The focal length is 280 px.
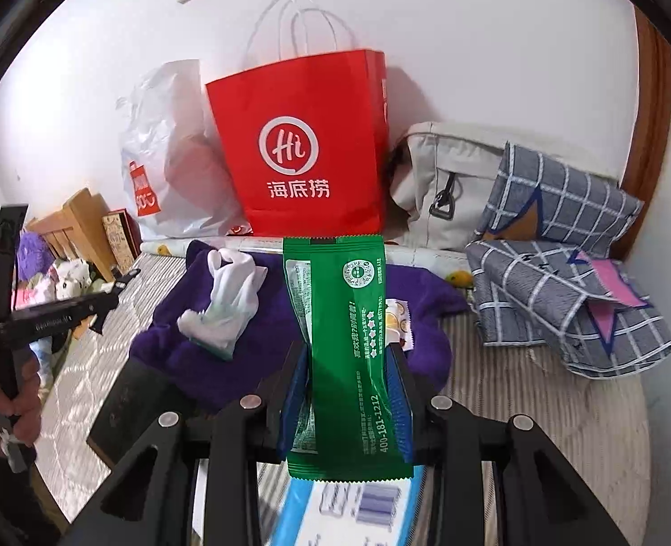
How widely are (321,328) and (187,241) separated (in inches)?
16.50

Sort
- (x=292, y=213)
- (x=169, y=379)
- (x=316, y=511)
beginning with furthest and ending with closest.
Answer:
(x=292, y=213) → (x=169, y=379) → (x=316, y=511)

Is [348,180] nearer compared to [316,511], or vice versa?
[316,511]

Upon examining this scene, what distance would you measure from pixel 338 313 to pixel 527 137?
1.425ft

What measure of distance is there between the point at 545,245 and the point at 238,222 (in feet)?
1.584

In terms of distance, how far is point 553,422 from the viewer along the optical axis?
0.607 ft

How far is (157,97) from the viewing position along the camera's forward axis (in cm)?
29.3

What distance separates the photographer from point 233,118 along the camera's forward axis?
322 millimetres

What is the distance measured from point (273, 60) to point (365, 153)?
0.246m

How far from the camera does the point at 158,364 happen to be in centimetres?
28.4

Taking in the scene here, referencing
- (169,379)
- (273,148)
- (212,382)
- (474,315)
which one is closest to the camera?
(169,379)

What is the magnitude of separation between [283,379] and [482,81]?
1.486 feet

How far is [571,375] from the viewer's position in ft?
0.704

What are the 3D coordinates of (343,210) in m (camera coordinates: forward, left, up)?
(0.383, -0.011, 0.088)

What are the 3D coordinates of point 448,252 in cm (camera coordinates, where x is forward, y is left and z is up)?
(32.8, -14.2, 2.7)

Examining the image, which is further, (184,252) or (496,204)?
(184,252)

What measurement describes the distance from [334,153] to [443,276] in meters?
0.203

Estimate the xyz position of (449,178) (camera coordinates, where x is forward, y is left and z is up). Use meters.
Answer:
(0.314, -0.143, 0.120)

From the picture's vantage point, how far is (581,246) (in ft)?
0.877

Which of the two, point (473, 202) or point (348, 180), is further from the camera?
point (348, 180)

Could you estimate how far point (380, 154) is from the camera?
1.114 feet

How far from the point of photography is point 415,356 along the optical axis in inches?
9.22

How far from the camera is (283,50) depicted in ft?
1.091
